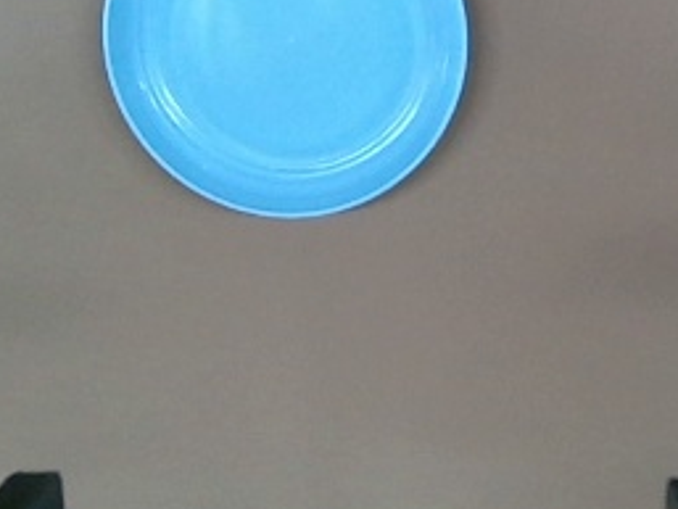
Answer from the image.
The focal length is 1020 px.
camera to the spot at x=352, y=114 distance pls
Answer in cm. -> About 57.6 centimetres
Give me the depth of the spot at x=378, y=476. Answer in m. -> About 0.665 metres
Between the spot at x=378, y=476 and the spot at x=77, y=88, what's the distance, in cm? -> About 30.1 centimetres
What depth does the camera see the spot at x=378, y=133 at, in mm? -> About 578 millimetres
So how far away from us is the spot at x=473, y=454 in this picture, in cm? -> About 65.3 centimetres
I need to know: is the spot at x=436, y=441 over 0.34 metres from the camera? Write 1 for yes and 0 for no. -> 1
